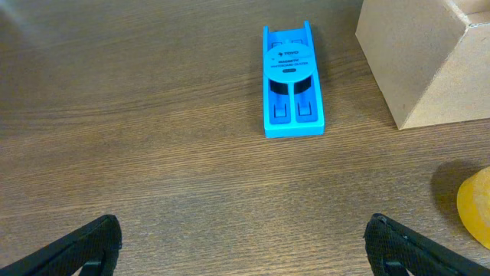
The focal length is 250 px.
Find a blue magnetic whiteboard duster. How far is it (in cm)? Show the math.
Position in the image: (293, 103)
Endpoints: (264, 82), (318, 77)
Apparent size = √((318 - 264)² + (82 - 77)²) = 54 px
True size ≈ 5.0 cm
Depth = focal length · true size / apparent size = 250 · 5.0 / 54 = 23.1 cm
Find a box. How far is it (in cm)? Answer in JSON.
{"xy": [424, 37], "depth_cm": 16.5}
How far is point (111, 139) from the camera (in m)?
0.265
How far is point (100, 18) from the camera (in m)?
0.398
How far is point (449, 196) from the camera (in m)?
0.184
